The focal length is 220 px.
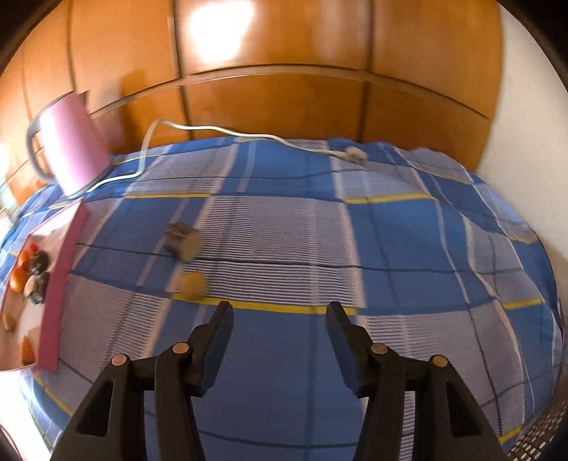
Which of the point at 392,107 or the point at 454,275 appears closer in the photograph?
the point at 454,275

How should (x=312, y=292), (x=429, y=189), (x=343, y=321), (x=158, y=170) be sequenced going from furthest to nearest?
(x=158, y=170) → (x=429, y=189) → (x=312, y=292) → (x=343, y=321)

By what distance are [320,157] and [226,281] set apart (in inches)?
9.02

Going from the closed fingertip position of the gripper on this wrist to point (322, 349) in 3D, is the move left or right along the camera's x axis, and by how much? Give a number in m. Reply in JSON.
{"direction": "right", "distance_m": 0.032}

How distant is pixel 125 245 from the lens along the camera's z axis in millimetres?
226

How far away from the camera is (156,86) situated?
0.345 m

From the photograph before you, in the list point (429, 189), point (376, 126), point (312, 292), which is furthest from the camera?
point (376, 126)

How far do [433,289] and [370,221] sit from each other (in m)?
0.113

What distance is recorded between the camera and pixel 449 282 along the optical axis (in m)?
0.185

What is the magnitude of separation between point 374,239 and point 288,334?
0.144 metres

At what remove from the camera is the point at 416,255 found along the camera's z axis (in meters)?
0.212

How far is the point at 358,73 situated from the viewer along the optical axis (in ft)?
1.043

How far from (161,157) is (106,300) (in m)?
0.339

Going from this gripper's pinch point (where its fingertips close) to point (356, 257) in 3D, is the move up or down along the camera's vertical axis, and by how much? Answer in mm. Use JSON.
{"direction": "up", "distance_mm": 26}

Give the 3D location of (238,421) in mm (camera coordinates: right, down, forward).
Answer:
(-28, 118, 112)

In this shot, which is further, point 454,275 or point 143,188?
point 143,188

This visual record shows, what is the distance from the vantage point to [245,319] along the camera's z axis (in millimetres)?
171

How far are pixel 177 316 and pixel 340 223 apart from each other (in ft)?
0.651

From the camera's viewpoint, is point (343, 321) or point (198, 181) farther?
point (198, 181)

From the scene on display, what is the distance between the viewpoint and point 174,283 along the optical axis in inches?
7.62

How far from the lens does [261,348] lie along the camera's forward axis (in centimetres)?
15.3

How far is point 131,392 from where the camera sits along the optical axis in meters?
0.050

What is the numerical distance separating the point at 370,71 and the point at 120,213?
535 millimetres

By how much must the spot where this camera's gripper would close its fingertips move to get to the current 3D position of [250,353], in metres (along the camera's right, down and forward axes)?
(-0.023, 0.043, 0.020)

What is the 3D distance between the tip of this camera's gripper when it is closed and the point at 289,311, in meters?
0.049

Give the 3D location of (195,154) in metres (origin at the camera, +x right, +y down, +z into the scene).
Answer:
(-0.166, -0.187, 0.384)

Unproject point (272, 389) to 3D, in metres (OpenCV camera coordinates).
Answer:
(-0.005, 0.100, 0.130)
